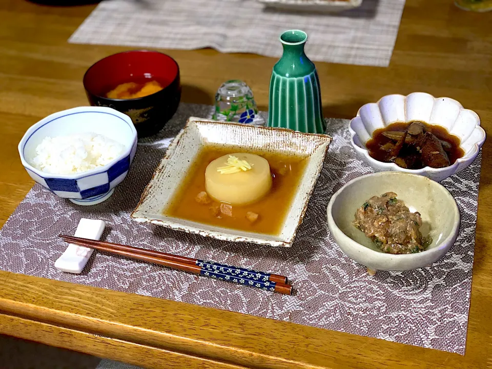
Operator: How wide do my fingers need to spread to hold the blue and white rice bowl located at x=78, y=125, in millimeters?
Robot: 120 mm
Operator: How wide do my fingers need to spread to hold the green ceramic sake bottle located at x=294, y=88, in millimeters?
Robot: 52 mm
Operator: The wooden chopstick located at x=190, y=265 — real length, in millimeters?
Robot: 222 mm
